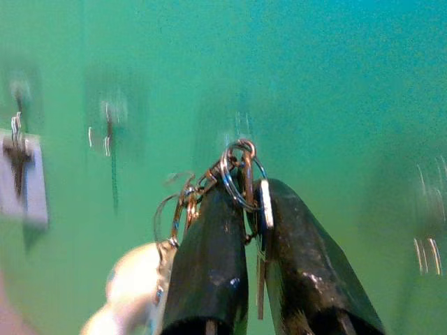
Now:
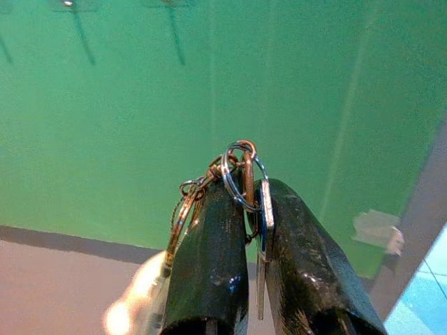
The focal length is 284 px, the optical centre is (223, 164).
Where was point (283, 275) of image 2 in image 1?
on the gripper
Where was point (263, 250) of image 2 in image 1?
on the gripper
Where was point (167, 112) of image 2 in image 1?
out of view
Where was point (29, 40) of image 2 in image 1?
[131, 197]
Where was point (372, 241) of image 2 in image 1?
out of view
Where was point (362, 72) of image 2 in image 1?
out of view
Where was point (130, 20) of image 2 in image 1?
hidden
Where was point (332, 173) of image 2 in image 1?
out of view
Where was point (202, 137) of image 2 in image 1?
out of view
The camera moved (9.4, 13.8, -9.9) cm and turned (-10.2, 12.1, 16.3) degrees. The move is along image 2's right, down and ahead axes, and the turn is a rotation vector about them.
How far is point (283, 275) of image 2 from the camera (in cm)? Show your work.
Match in image 1: it moves with the camera, so can't triangulate
Depth by eye ≈ 6.4 cm
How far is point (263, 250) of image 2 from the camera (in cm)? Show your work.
Match in image 1: it moves with the camera, so can't triangulate
Depth by eye ≈ 7.5 cm
